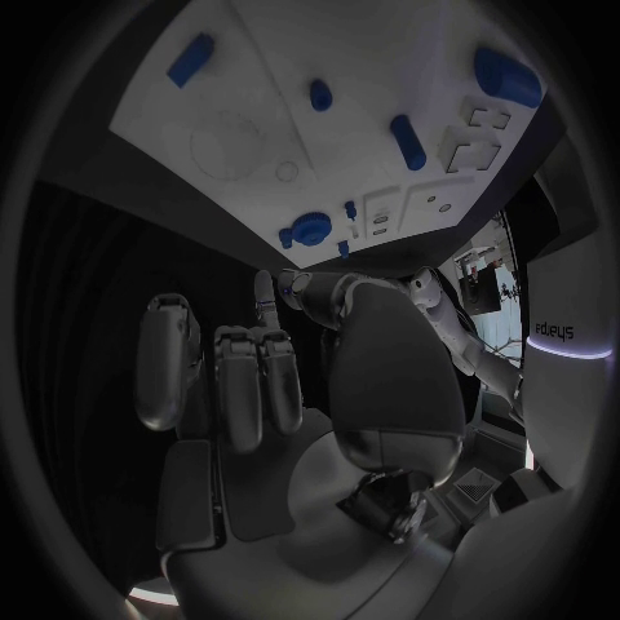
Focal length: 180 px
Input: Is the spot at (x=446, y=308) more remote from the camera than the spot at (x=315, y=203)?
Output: Yes
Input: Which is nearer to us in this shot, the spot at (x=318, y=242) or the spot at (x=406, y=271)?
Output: The spot at (x=318, y=242)
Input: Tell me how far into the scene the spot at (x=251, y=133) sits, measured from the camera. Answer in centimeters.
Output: 11.0 centimetres
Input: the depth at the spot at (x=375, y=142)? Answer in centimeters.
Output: 11.9 centimetres
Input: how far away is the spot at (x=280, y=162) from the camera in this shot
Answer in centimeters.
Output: 14.3 centimetres
